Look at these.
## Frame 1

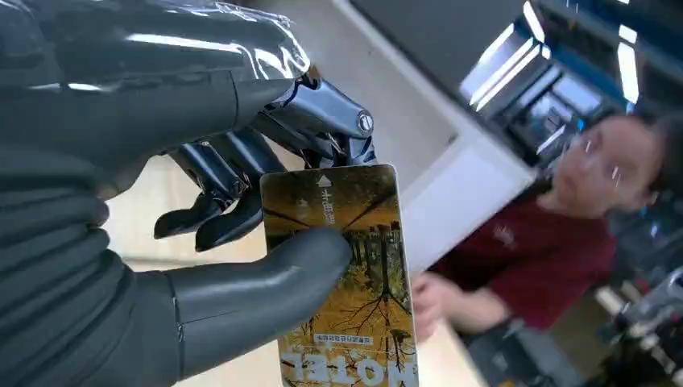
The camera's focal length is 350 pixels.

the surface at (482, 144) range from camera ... 376 mm
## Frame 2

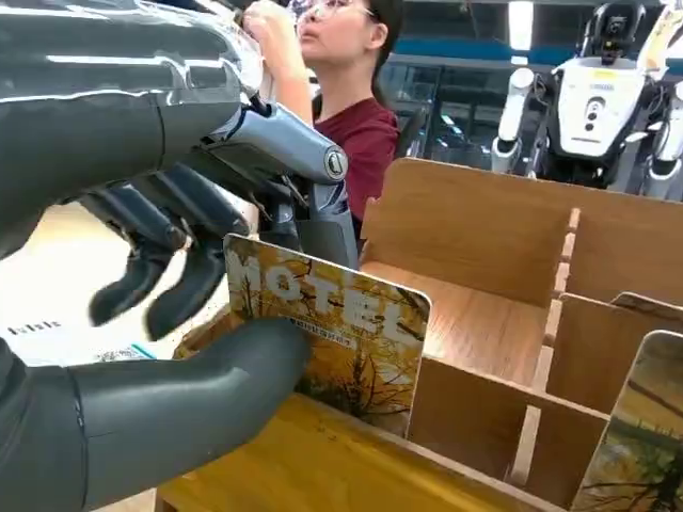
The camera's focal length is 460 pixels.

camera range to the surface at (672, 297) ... 193 mm
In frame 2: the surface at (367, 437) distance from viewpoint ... 104 mm
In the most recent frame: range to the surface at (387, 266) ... 238 mm
